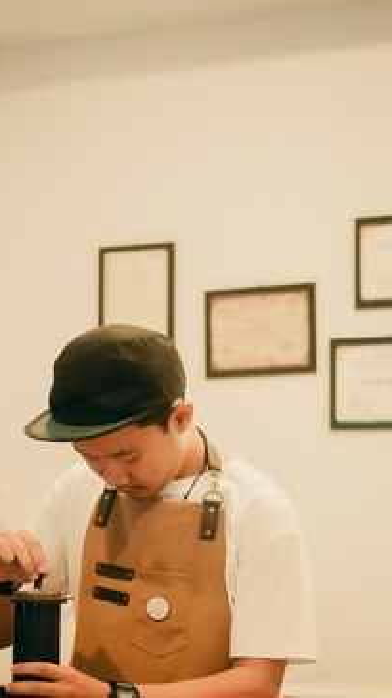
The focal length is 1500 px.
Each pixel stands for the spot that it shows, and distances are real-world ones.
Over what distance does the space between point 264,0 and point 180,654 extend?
8.61 feet

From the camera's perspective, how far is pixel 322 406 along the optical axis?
491 cm

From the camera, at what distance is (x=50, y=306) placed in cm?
535

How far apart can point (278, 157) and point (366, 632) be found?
1.59 m

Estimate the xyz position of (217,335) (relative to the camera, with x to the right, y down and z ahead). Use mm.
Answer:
(71, -45, 5064)

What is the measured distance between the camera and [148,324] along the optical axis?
203 inches

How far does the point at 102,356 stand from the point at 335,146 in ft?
7.71

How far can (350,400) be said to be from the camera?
4.85m

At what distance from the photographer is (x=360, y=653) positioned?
4.76 meters

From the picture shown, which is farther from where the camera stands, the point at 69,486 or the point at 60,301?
the point at 60,301

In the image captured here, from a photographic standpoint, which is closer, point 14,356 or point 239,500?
point 239,500

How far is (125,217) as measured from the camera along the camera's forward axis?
528 cm

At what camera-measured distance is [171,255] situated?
5.18 m

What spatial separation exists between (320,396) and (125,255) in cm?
88

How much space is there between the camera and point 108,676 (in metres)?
3.17

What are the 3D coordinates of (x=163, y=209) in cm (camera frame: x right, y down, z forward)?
(-11, -49, 522)

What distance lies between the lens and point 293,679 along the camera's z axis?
4.78 metres

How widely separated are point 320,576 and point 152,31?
1.99m

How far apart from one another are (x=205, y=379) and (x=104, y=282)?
0.52 m

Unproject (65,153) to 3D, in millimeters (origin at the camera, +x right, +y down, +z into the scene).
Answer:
(-469, -704, 5401)
